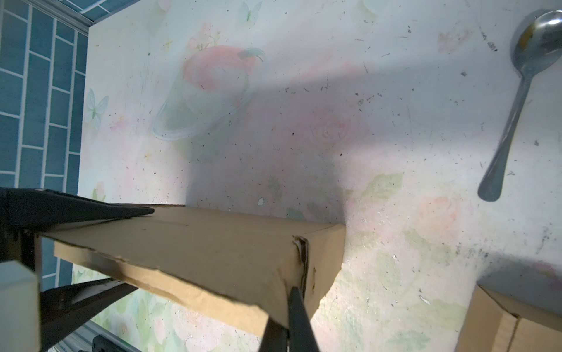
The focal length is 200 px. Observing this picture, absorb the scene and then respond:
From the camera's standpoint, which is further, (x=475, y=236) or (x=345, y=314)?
(x=345, y=314)

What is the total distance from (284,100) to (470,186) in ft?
0.803

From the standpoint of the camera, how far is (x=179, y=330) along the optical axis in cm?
36.2

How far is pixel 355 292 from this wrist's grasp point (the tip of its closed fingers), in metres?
0.190

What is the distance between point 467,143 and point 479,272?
0.407 feet

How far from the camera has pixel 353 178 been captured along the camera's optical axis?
25.2 centimetres

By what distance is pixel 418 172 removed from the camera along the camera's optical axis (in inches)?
8.87

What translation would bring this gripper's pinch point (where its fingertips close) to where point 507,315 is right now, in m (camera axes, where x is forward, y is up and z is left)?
(0.058, -0.044, -0.173)

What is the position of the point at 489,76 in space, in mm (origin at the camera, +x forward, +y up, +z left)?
(204, 105, -209)

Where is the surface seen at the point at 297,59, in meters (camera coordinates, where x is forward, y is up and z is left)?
(0.291, 0.171, -0.017)

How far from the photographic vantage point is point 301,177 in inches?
11.01

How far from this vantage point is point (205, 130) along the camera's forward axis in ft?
1.169

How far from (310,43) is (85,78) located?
2.086 ft

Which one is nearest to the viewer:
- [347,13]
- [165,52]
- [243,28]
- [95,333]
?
[347,13]

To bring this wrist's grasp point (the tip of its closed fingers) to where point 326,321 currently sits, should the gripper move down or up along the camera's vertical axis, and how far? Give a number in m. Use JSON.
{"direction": "down", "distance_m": 0.117}

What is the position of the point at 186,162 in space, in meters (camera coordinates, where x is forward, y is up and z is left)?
(0.372, 0.038, 0.186)

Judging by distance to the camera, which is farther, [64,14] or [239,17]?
[64,14]

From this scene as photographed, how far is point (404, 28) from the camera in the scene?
0.237 metres

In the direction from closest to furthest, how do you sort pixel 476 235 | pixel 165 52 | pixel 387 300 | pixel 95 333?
1. pixel 476 235
2. pixel 387 300
3. pixel 165 52
4. pixel 95 333

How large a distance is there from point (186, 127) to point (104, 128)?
285 millimetres

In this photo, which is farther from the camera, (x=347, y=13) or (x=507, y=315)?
(x=347, y=13)

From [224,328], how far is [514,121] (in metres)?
0.446

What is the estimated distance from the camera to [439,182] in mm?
217

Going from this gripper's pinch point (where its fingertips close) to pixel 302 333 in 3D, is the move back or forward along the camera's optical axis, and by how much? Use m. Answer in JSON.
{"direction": "back", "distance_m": 0.028}

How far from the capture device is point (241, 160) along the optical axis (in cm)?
32.2

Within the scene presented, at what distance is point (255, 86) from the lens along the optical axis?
31.7 centimetres

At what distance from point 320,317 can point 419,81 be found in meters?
0.297
